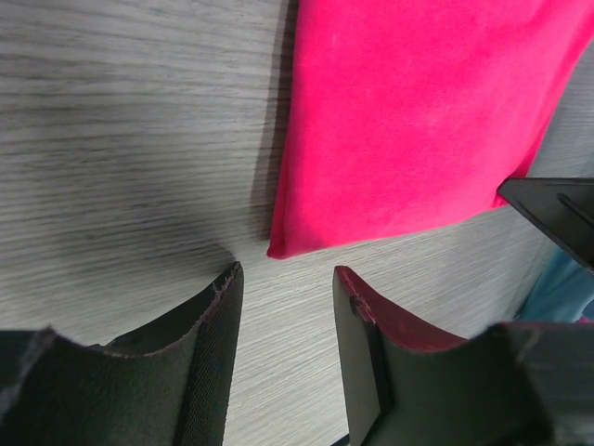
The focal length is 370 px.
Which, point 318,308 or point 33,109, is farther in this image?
point 318,308

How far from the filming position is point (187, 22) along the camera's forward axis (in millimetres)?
98

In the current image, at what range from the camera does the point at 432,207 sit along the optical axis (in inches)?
7.74

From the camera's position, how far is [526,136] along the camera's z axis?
23.3cm

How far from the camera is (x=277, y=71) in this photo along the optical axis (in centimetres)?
12.1

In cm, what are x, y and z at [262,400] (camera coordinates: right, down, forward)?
(-2.0, 10.0, 20.7)

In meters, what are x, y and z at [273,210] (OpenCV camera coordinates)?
(-0.010, -0.006, 0.148)

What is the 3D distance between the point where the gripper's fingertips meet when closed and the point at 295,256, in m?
0.020

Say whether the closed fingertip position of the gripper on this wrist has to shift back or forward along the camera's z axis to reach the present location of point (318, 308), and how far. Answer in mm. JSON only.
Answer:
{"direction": "forward", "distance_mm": 50}

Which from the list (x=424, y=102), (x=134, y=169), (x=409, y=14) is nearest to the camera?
(x=134, y=169)

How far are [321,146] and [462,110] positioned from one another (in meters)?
0.084

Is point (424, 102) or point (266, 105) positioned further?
point (424, 102)

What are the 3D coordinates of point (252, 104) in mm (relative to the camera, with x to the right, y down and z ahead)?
(-15, -40, 121)

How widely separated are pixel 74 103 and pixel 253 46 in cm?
5.4

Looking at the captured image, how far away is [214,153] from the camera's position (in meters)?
0.121

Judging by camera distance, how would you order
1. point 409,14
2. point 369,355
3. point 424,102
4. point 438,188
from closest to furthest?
point 369,355 → point 409,14 → point 424,102 → point 438,188

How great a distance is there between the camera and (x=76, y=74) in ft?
0.292

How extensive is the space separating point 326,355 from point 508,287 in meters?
0.287

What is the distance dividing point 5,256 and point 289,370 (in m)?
0.154

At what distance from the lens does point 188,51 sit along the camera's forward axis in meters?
0.102

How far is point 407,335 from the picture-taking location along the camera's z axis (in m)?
0.072

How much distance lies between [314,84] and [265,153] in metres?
0.030

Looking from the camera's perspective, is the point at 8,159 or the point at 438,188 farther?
the point at 438,188

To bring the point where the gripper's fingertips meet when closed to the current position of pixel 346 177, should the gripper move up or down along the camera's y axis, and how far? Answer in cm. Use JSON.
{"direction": "up", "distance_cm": 3.8}

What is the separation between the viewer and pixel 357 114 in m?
0.137

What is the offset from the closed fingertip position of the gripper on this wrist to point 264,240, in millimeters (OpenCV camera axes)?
(-10, -12, 3)

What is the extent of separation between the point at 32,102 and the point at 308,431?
26.4 centimetres
